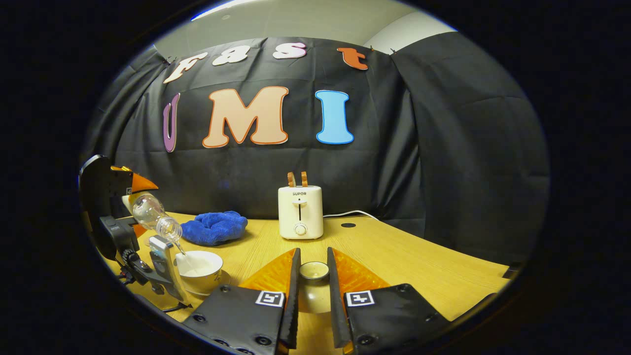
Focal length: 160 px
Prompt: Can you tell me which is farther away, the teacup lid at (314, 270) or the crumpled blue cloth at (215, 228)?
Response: the crumpled blue cloth

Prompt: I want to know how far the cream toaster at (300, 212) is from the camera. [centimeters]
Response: roughly 44.5 cm

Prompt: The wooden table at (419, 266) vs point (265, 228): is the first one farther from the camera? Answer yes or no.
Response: no

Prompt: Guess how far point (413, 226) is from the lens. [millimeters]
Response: roughly 623 mm

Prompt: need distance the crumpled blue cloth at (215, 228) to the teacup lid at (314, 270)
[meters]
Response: roughly 0.383 m

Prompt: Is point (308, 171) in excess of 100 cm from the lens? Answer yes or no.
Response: no

